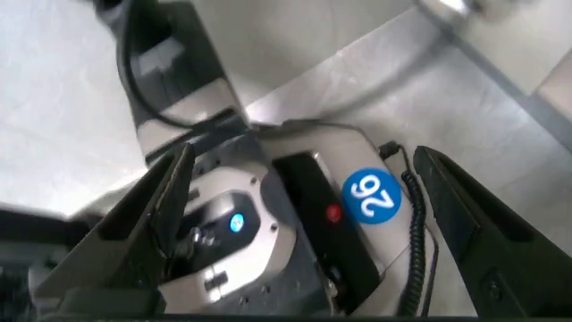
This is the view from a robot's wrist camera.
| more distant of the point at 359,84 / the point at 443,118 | the point at 359,84 |
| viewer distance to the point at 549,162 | 61.7 cm |
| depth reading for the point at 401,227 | 49.2 cm |
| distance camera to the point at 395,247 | 48.6 cm |
